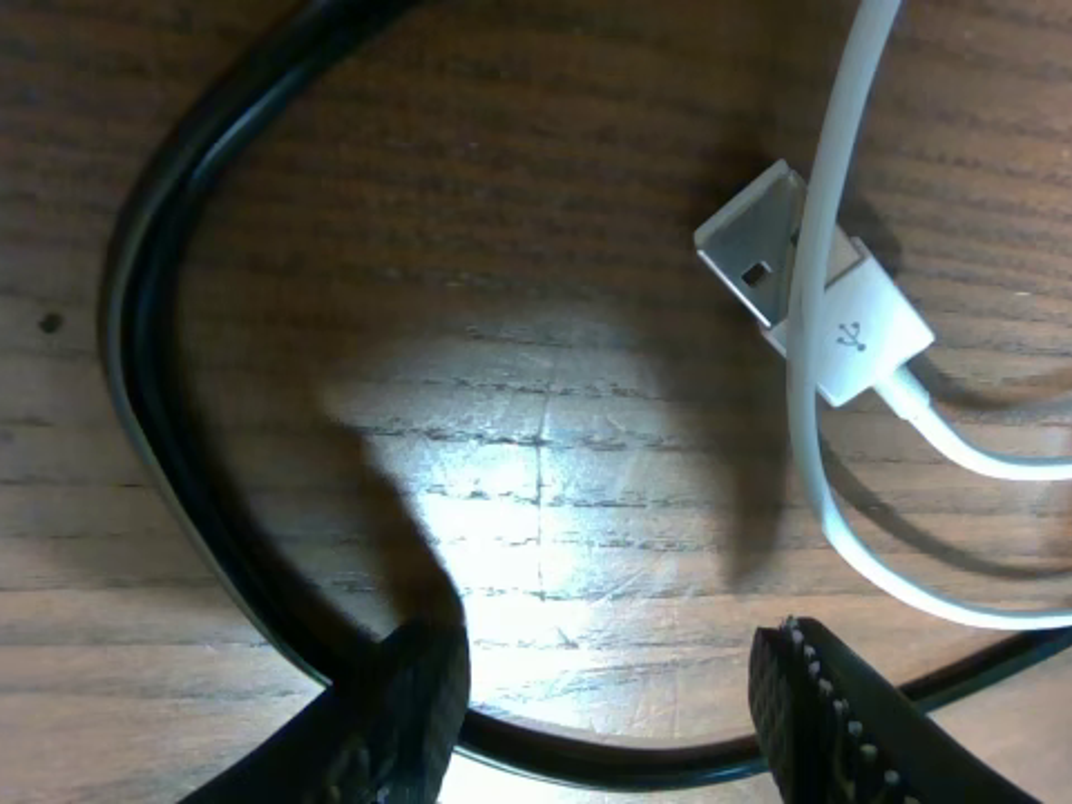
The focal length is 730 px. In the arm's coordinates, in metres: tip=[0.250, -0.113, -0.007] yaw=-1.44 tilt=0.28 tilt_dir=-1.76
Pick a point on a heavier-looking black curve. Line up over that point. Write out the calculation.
Heavier-looking black curve: at (311, 41)
Spot straight below the gripper: (592, 621)
Offset right in the image ≈ -0.023 m
Offset up in the image ≈ 0.073 m
Image right, in the arm's axes = (cos(yaw), sin(yaw)) = (cos(-1.44), sin(-1.44)) = (0.130, -0.991)
Image up, in the arm's axes = (-sin(yaw), cos(yaw)) = (0.991, 0.130)
Move = offset right · image right + offset up · image up = -0.023 · (0.130, -0.991) + 0.073 · (0.991, 0.130) = (0.069, 0.032) m
Target = tip + move = (0.250, -0.113) + (0.069, 0.032) = (0.319, -0.081) m
Length of the move = √(0.069² + 0.032²) = 0.076 m
Lined up already (within 0.02 m)? 0.076 ≥ 0.02, so no
